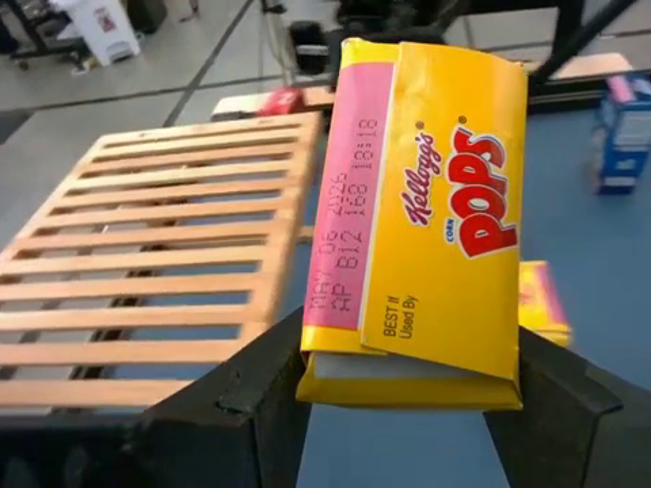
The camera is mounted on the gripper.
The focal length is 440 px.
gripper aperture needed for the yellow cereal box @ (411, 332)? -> Something like 3.5 cm.
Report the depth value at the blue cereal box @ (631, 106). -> Roughly 45.3 cm from the viewpoint.
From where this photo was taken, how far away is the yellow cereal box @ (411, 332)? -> 7.0 cm.
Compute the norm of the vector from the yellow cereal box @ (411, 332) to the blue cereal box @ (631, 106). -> About 50.1 cm apart.
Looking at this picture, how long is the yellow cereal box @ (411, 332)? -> I'd guess 6.6 cm.
